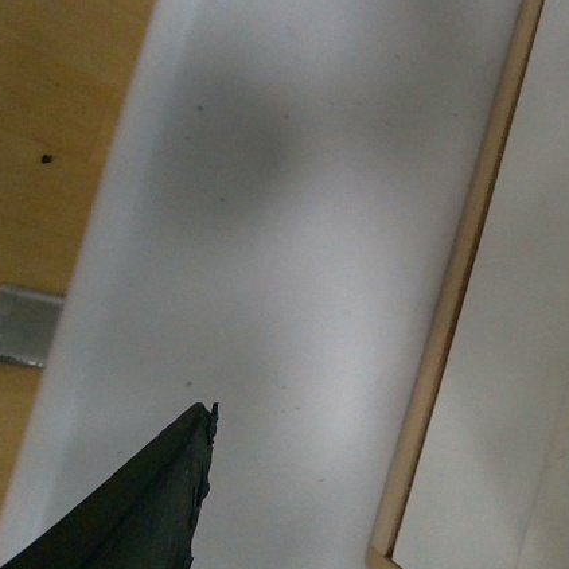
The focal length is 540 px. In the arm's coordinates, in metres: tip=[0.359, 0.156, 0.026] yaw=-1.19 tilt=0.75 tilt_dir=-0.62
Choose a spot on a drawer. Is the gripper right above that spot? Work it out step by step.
Drawer: pixel (297, 223)
Spot straight below the gripper: (176, 302)
Gap right in the image ≈ 0.050 m
Gap up in the image ≈ 0.028 m
Image right, in the arm's axes = (cos(yaw), sin(yaw)) = (cos(-1.19), sin(-1.19)) = (0.372, -0.928)
Image up, in the arm's axes = (-sin(yaw), cos(yaw)) = (0.928, 0.372)
Move = gap right * image right + gap up * image up = 0.050 * (0.372, -0.928) + 0.028 * (0.928, 0.372) = (0.045, -0.036) m
New position = tip + move = (0.359, 0.156) + (0.045, -0.036) = (0.404, 0.120) m
Length of the move = sqrt(0.045^2 + (-0.036)^2) = 0.058 m
Lined up (within 0.02 m)? 0.058 >= 0.02, so no
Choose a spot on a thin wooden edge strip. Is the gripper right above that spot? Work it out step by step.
Thin wooden edge strip: pixel (460, 293)
Spot straight below the gripper: (176, 302)
Gap right in the image ≈ 0.133 m
Gap up in the image ≈ -0.006 m
Image right, in the arm's axes = (cos(yaw), sin(yaw)) = (cos(-1.19), sin(-1.19)) = (0.372, -0.928)
Image up, in the arm's axes = (-sin(yaw), cos(yaw)) = (0.928, 0.372)
Move = gap right * image right + gap up * image up = 0.133 * (0.372, -0.928) + (-0.006) * (0.928, 0.372) = (0.044, -0.126) m
New position = tip + move = (0.359, 0.156) + (0.044, -0.126) = (0.403, 0.030) m
Length of the move = sqrt(0.044^2 + (-0.126)^2) = 0.133 m
Lined up (within 0.02 m)? 0.133 >= 0.02, so no
